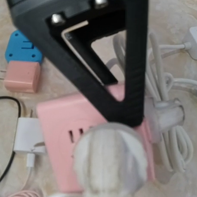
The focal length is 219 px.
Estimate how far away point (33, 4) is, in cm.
8.9
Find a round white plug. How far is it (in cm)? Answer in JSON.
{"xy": [109, 158], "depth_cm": 7.9}
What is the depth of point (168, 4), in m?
0.42
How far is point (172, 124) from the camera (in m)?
0.14
